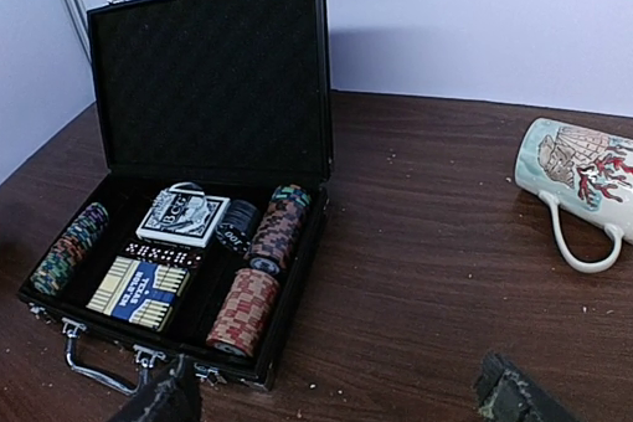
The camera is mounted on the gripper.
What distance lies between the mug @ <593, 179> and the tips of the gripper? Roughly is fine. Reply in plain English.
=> From the end effector fingertips to the mug @ <593, 179> it is 0.32 m.
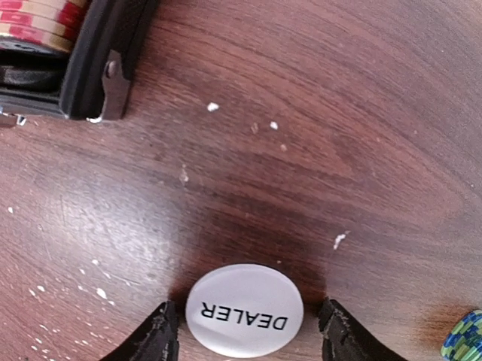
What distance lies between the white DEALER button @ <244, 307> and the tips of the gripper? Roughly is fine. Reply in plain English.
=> From the end effector fingertips to the white DEALER button @ <244, 307> it is 0.01 m.
